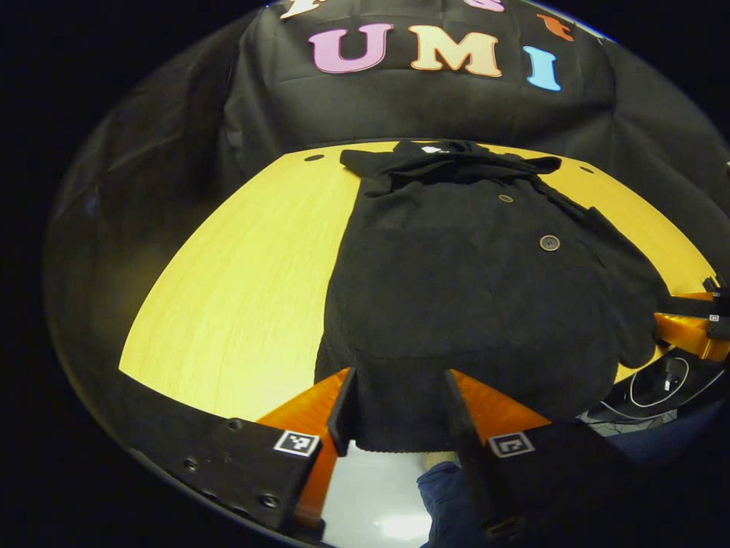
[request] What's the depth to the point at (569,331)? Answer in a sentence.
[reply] It's roughly 12.7 cm from the lens.
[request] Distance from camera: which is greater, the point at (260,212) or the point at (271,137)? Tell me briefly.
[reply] The point at (271,137), I'd say.
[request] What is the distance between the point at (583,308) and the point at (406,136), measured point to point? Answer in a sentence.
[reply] It's about 86.8 cm.
